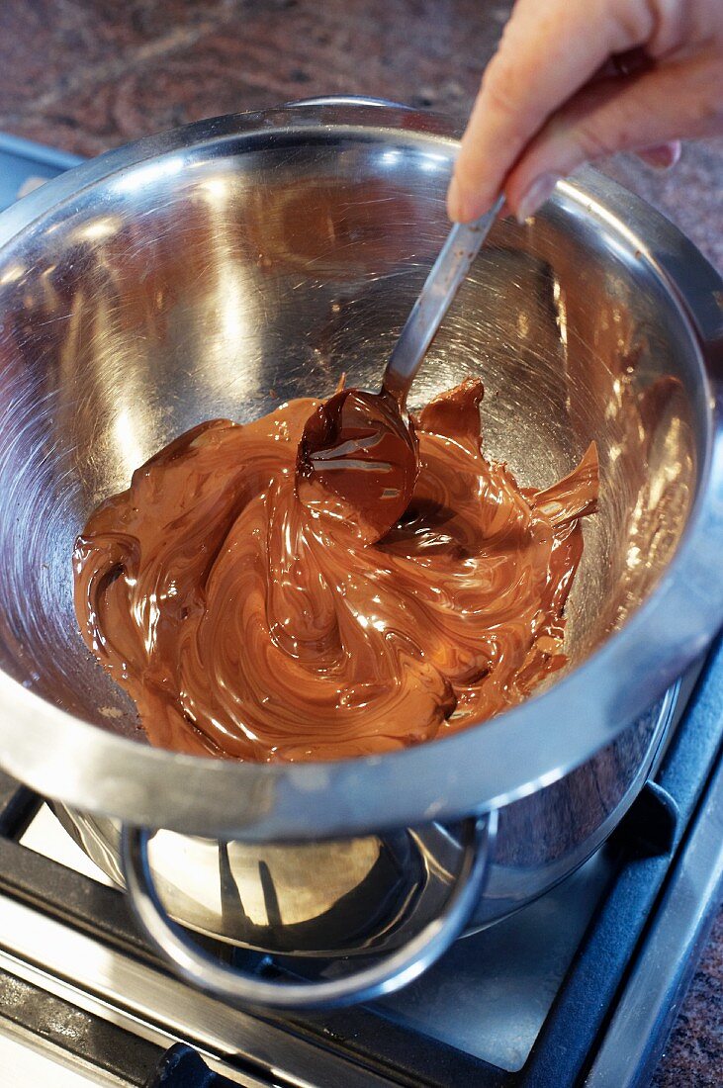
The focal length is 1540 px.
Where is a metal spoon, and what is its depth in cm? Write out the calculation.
Position in the image: (375, 422)
Edges: (336, 513), (499, 200)
Size in pixels = sqrt((499 - 336)^2 + (513 - 200)^2) = 353 px
Real size ≈ 10.5 cm
Depth = focal length * real size / size in pixels = 1540 * 10.5 / 353 = 45.8 cm
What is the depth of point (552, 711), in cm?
33.4
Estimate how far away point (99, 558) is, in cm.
45.0
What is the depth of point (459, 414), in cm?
48.0
